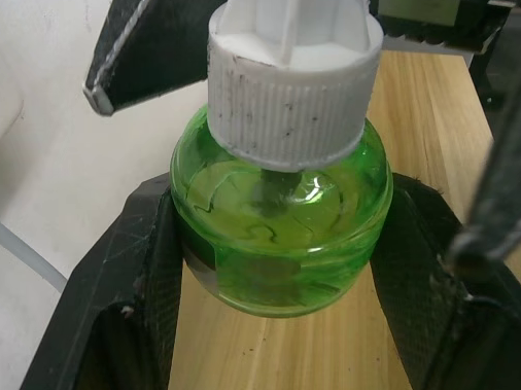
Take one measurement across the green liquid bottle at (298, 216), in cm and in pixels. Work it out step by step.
Real span: about 3.6 cm
Edges: (177, 208), (382, 223)
Apparent span = sqrt((382 - 177)^2 + (223 - 208)^2) = 206 px
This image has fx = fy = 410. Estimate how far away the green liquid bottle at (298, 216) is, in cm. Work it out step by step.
Depth = focal length * real span / apparent span = 410 * 3.6 / 206 = 7.2 cm
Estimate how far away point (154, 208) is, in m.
0.072
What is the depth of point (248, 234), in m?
0.066
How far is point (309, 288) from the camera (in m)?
0.074
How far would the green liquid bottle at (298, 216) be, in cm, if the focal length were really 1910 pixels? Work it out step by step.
Depth = focal length * real span / apparent span = 1910 * 3.6 / 206 = 33.4 cm
